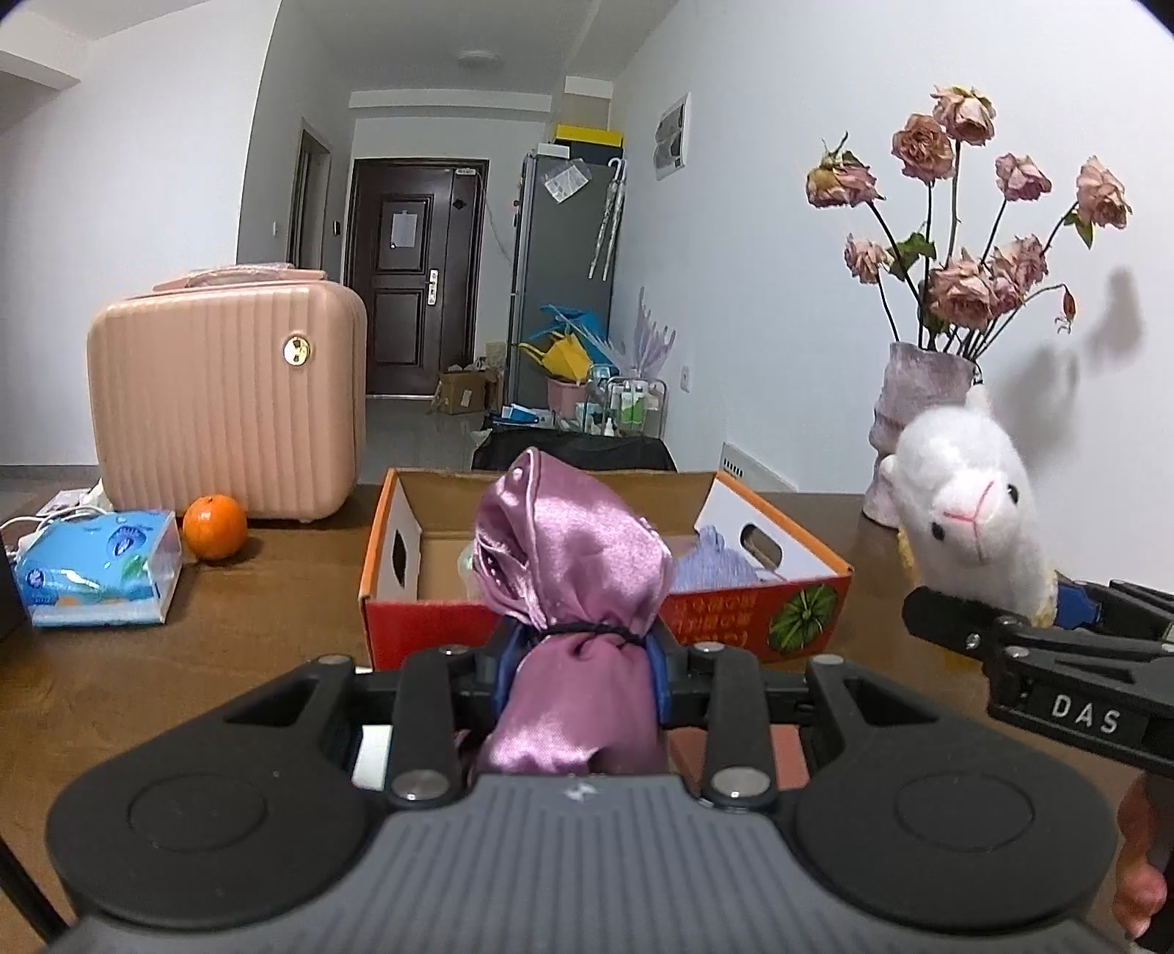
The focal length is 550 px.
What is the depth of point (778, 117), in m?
1.229
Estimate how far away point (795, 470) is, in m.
1.304
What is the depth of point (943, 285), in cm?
43.0
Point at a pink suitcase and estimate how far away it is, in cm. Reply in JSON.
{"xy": [227, 397], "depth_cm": 43.2}
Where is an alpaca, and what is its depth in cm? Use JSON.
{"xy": [968, 514], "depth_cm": 12.6}
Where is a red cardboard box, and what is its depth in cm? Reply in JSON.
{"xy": [755, 618], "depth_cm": 34.7}
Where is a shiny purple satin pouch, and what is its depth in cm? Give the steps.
Position in the image: (576, 586)
Edges: (497, 612), (657, 612)
Size in pixels = 657 - 497 = 160 px
Real size ≈ 4.0 cm
Depth = focal length · real size / size in pixels = 550 · 4.0 / 160 = 13.8 cm
